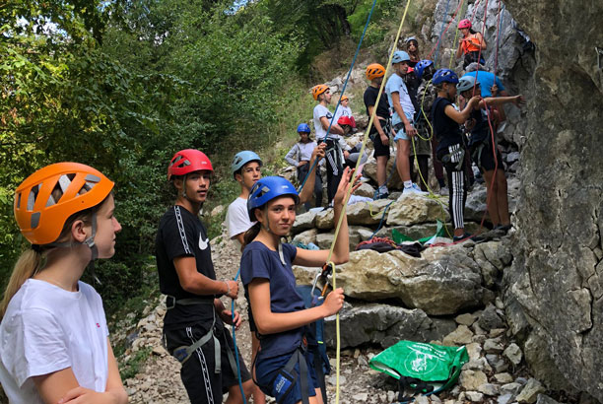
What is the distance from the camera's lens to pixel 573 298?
3.88m

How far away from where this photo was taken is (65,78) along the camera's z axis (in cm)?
652

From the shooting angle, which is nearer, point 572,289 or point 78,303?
point 78,303

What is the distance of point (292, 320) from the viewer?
8.55 feet

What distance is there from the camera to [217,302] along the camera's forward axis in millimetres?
3596

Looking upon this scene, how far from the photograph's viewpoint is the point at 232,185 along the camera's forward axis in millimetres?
13898

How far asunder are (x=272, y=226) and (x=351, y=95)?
604 inches

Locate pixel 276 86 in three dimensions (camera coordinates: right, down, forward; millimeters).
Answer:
(-846, -3899, 18469)

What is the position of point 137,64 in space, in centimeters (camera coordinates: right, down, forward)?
(-518, -434, 1733)

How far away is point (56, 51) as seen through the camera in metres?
6.79

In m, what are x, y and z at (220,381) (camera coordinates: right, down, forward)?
(-0.49, 1.08, 3.31)

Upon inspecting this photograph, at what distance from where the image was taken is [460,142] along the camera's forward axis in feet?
20.6

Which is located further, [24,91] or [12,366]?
[24,91]

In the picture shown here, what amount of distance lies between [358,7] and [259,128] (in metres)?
8.52

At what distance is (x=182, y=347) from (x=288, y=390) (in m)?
0.90

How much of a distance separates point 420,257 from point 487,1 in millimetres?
5255

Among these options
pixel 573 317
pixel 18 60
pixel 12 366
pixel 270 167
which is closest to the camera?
pixel 12 366

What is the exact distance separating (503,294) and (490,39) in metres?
5.05

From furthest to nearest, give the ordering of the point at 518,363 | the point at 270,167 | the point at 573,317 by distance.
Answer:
the point at 270,167
the point at 518,363
the point at 573,317

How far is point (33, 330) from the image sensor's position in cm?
166

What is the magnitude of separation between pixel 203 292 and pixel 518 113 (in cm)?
633

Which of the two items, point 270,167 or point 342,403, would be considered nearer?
point 342,403

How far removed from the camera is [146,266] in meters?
11.6
